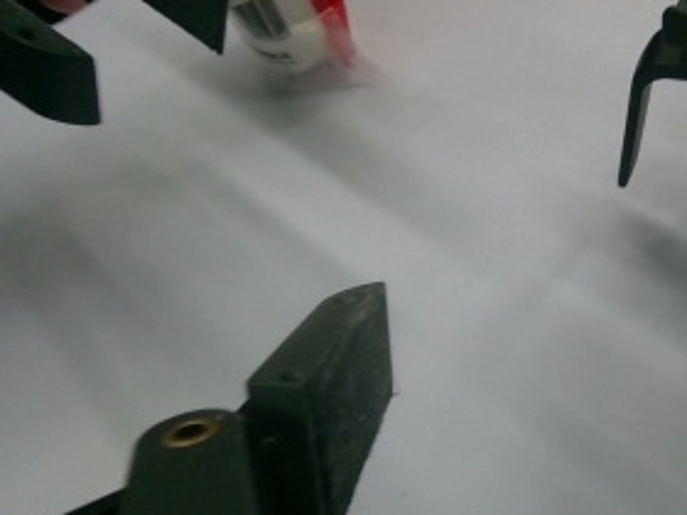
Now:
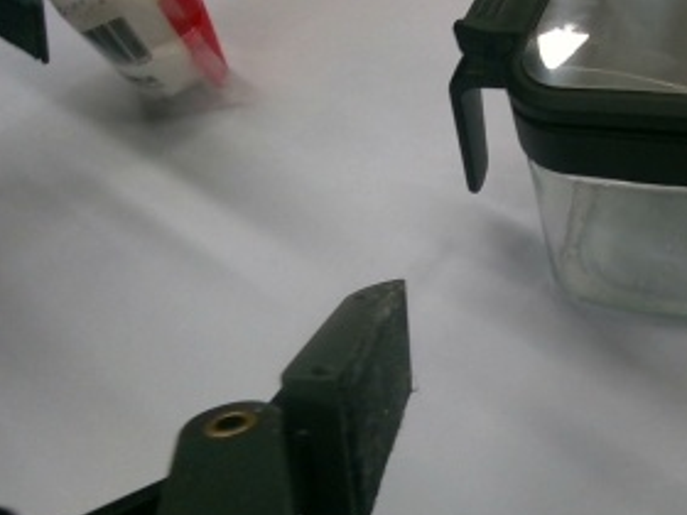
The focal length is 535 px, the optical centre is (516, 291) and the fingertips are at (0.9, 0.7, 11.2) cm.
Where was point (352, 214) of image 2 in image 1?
[481, 201]
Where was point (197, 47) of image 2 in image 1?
[333, 26]
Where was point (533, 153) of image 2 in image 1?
out of view
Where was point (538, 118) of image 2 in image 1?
out of view
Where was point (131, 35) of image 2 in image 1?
[275, 12]
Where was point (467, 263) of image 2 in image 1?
[605, 258]
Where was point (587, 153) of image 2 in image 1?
out of view
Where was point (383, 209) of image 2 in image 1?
[515, 198]
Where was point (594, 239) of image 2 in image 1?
out of view
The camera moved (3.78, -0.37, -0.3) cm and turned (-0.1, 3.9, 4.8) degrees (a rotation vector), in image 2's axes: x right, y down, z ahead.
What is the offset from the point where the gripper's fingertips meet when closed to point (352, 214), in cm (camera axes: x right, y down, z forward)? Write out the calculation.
Match in image 1: (481, 201)
Lens distortion: small
Corrected for the turn = (481, 201) rotated by (0.1, -3.9, -4.8) degrees = (437, 204)
Parallax in x = 437 - 352 = 85 px
Pixels from centre = 437 - 516 = -79 px
Depth = (focal length * move right - pixels from centre * move ahead) / parallax = (535 * 3.78 - (-79) * (-0.3)) / 85 = (2022.3 - 23.7) / 85 = 1998.6 / 85 = 23.5 cm
Right of the camera = (x - centre x) * depth / focal length = (352 - 516) * 23.5 / 535 = -7.2 cm
Down from the camera = (y - centre y) * depth / focal length = (214 - 291) * 23.5 / 535 = -3.4 cm
Offset = (right, down, depth) - fingertips = (-7.2, -3.4, 23.5) - (0.9, 0.7, 11.2) = (-8.1, -4.1, 12.3) cm
Would the fingertips close on that exact spot? no
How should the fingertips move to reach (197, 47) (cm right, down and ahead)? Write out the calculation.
Match in image 1: (333, 26)
Lens distortion: small
Corrected for the turn = (333, 26) rotated by (0.1, -3.9, -4.8) degrees = (269, 36)
Parallax in x = 269 - 197 = 72 px
Pixels from centre = 269 - 516 = -247 px
Depth = (focal length * move right - pixels from centre * move ahead) / parallax = (535 * 3.78 - (-247) * (-0.3)) / 72 = (2022.3 - 74.1) / 72 = 1948.2 / 72 = 27.1 cm
Right of the camera ~ -16.3 cm
Down from the camera ~ -12.5 cm
Offset = (right, down, depth) - fingertips = (-16.3, -12.5, 27.1) - (0.9, 0.7, 11.2) = (-17.2, -13.2, 15.9) cm
Would the fingertips close on that exact spot? no
